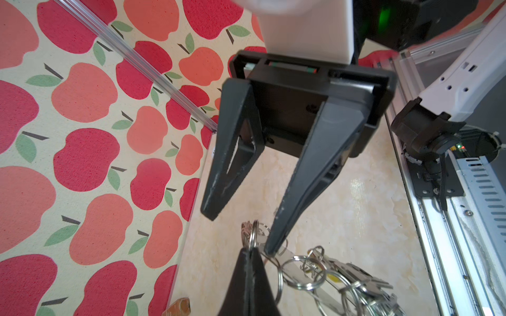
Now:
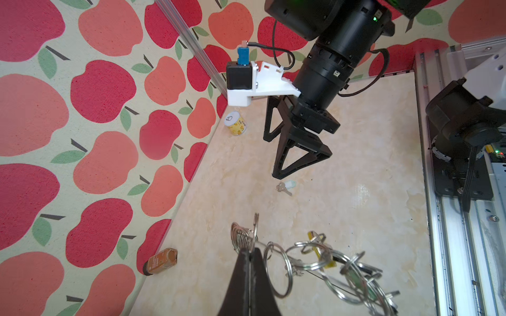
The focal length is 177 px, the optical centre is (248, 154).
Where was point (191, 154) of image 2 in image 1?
[186, 193]
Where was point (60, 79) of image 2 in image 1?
[41, 160]
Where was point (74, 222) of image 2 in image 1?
[78, 300]
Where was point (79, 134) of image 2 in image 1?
[69, 208]
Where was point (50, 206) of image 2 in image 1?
[50, 291]
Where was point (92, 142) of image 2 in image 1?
[84, 212]
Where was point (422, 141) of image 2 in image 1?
[395, 148]
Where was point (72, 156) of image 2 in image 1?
[65, 233]
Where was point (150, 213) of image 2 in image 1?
[154, 265]
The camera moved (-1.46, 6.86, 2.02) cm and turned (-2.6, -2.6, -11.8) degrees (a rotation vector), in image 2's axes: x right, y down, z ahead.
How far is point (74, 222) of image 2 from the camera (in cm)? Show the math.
Match in image 1: (78, 300)
Lens distortion: small, but non-square pixels can throw off triangulation
Depth by eye ≈ 48.8 cm
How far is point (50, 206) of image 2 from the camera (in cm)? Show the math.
Match in image 1: (50, 291)
Lens distortion: small, but non-square pixels can throw off triangulation
Depth by eye ≈ 45.3 cm
